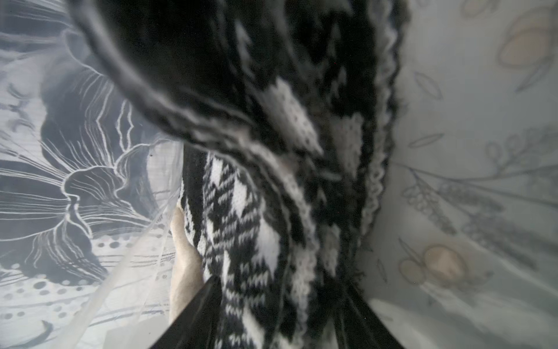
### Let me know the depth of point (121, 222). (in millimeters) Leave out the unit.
428

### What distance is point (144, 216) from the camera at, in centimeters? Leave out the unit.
44.8

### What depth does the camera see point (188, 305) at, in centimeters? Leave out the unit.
7.3

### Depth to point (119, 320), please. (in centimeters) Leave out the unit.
46.1

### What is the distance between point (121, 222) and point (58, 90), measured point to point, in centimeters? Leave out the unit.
25.8

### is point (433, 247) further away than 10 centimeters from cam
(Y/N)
N

